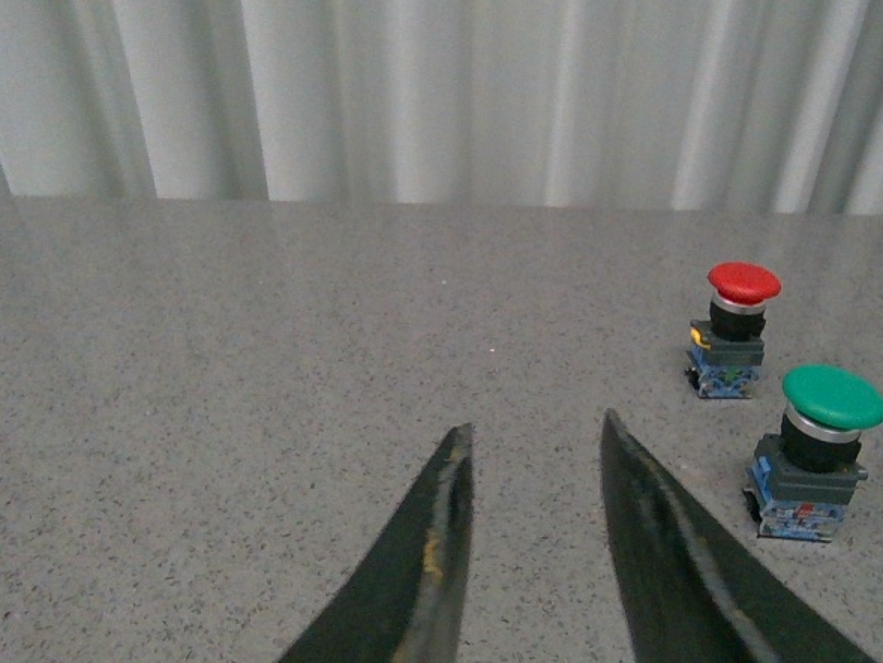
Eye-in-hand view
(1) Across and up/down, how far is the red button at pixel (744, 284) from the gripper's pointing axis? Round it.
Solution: Right 14 cm, down 8 cm
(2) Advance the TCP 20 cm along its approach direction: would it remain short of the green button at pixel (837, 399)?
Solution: Nope
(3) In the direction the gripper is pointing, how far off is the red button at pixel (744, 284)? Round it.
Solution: 21 cm
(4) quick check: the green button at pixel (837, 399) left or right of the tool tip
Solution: Right
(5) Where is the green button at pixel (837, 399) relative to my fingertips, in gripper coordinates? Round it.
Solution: Right 14 cm, down 9 cm, forward 11 cm
